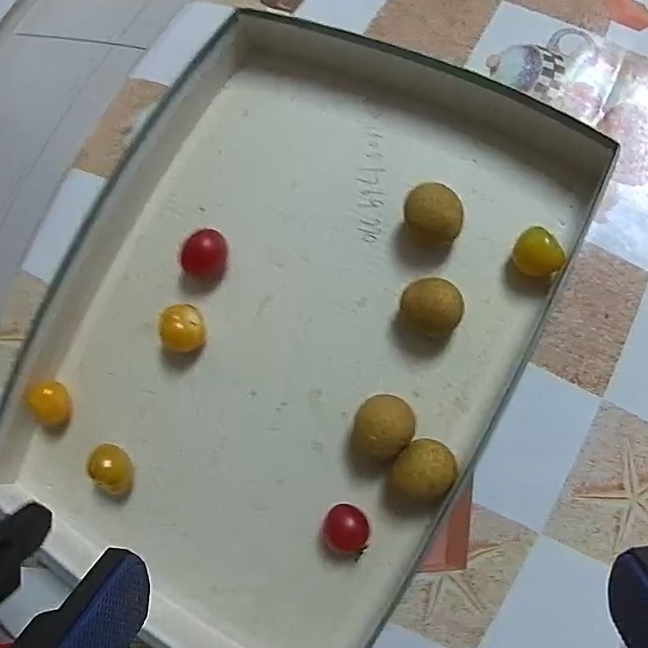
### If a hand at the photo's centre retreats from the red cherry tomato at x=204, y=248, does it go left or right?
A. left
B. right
B

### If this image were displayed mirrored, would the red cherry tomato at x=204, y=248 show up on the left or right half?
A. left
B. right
B

